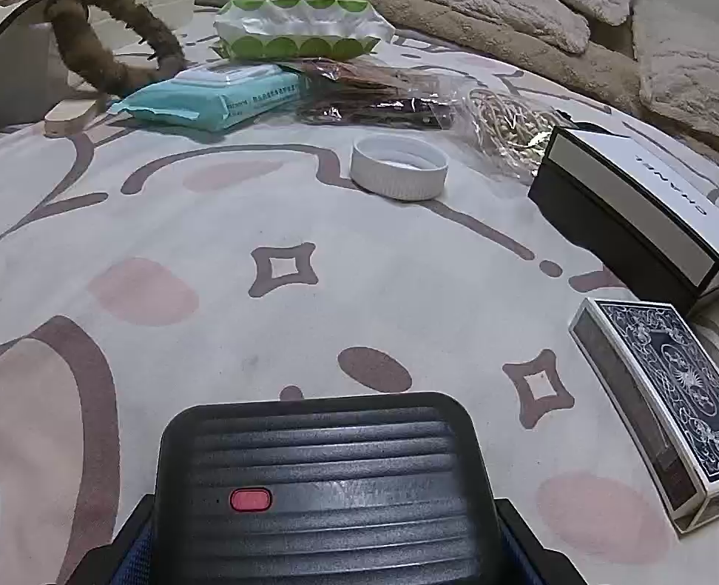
Q: Does the card deck at (673, 393) lie farther from the camera than the black ribbed power bank at (325, 511)?
A: yes
Q: Point (648, 255) is how far from the card deck at (673, 393), in cm?
A: 8.9 centimeters
Q: What is the depth value of point (410, 500), in cm?
A: 8.6 centimeters
